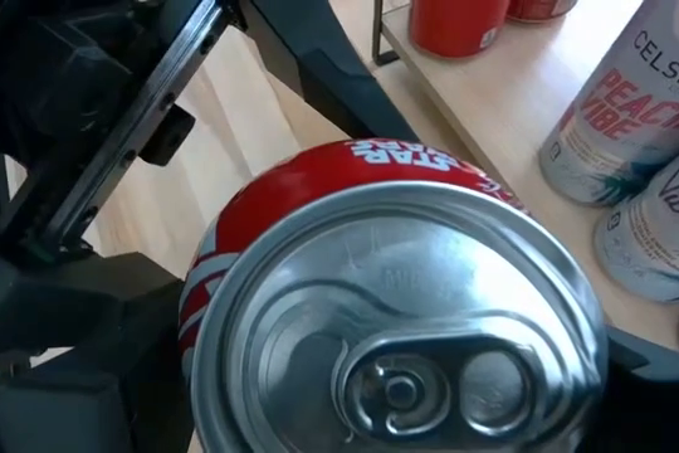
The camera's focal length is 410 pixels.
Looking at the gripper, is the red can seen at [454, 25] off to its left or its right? right
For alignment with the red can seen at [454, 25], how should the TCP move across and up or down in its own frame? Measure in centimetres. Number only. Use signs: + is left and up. (-7.5, 8.3)
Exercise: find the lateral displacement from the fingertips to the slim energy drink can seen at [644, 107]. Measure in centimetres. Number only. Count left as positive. -12.5
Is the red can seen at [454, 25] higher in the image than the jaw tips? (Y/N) Y
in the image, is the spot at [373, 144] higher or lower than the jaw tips higher
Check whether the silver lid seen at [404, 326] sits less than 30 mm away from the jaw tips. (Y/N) N
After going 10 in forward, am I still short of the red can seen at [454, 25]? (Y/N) N
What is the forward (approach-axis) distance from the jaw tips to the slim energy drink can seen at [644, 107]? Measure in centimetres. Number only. 7.8
